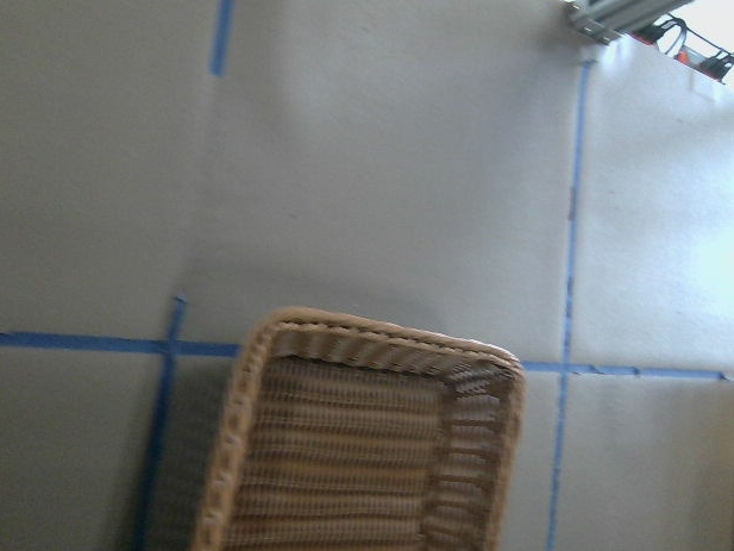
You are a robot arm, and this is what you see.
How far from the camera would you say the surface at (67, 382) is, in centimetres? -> Maybe 35.6 cm.
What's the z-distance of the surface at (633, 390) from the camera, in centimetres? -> About 71.1 cm from the camera.
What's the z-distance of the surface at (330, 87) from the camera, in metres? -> About 0.481 m from the camera.
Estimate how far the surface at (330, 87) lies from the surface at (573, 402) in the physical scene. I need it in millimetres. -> Somewhere around 448 mm.
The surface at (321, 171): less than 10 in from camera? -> no
